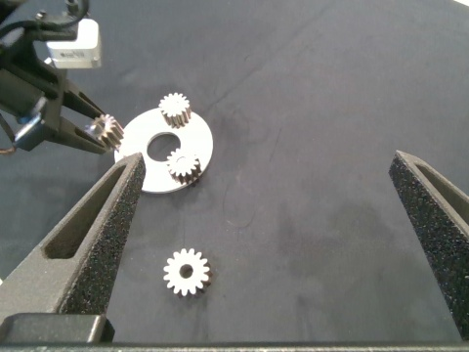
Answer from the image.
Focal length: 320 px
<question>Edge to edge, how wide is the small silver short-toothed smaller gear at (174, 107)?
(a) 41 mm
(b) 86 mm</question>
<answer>a</answer>
